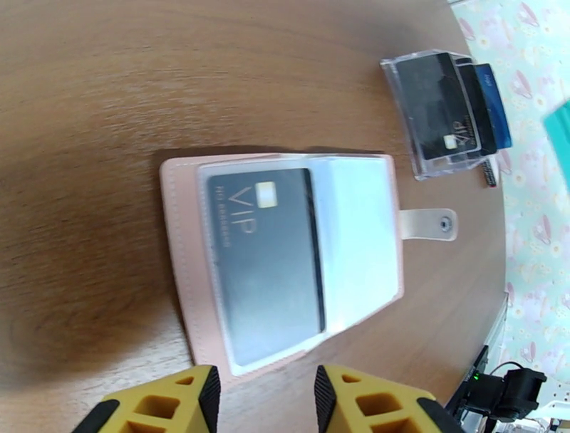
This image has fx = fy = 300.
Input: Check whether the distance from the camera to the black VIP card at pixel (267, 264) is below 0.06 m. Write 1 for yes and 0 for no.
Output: 0
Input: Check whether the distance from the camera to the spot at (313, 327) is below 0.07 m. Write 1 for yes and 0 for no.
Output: 0
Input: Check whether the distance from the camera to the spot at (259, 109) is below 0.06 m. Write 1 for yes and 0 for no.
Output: 0
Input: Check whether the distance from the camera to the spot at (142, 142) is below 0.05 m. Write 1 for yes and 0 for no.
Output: 0
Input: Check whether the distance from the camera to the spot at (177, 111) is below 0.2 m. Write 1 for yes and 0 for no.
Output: 1
